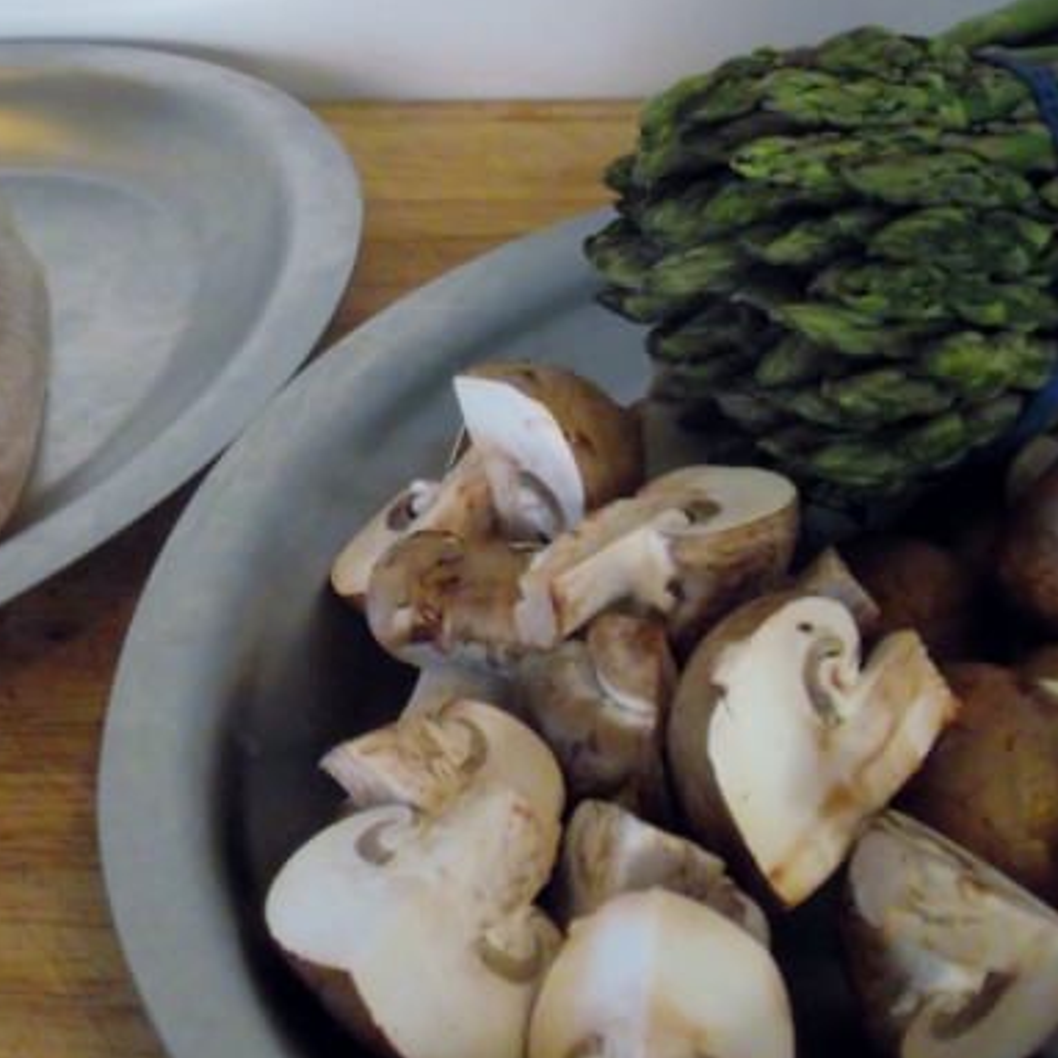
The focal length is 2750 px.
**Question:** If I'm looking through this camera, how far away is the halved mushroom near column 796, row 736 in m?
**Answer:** The depth is 0.456 metres.

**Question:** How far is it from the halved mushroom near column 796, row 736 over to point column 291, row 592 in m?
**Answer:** 0.118 metres or so.

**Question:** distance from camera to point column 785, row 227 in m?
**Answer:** Approximately 0.487 metres.

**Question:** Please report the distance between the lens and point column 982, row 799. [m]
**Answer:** About 0.453 metres from the camera.

